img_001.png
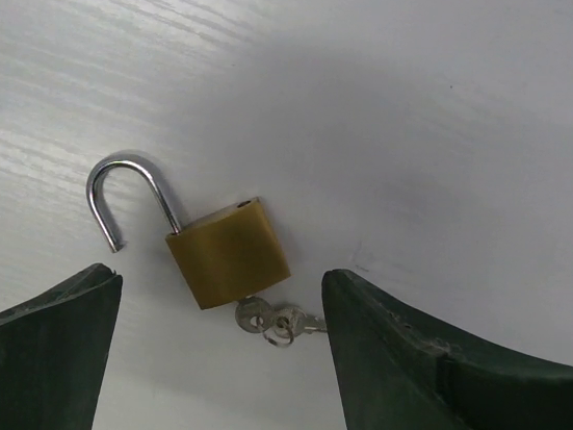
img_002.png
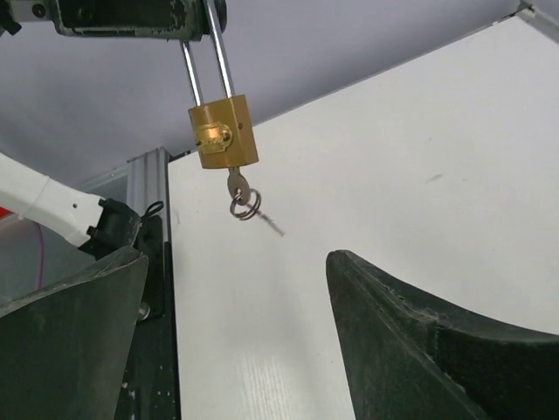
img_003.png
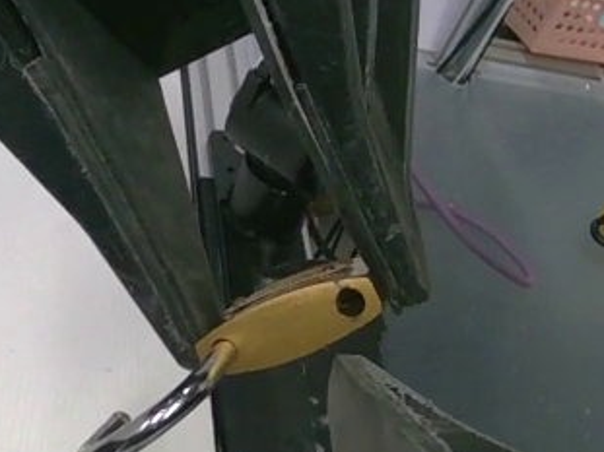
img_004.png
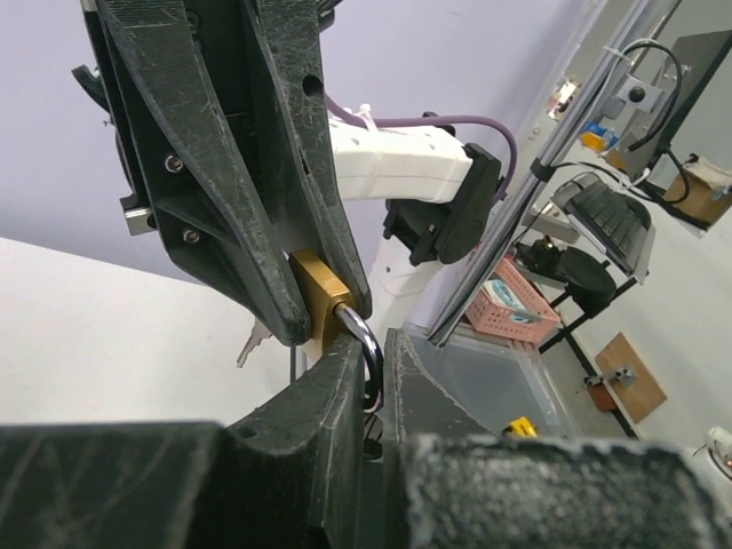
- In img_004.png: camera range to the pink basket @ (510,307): 112.4 cm
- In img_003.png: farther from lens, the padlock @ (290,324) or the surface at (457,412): The surface at (457,412)
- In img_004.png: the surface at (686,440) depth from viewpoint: 220.1 cm
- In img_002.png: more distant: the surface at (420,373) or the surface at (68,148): The surface at (68,148)
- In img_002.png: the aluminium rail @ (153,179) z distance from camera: 75.0 cm
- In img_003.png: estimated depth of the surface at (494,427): 63.4 cm
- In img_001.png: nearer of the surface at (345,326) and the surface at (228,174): The surface at (345,326)
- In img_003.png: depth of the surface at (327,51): 15.1 cm
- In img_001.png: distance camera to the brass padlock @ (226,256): 16.1 cm
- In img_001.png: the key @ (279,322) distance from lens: 18.1 cm
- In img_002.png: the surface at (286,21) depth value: 65.7 cm
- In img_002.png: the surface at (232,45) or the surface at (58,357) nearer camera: The surface at (58,357)
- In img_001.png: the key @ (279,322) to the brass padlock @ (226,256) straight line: 3.9 cm
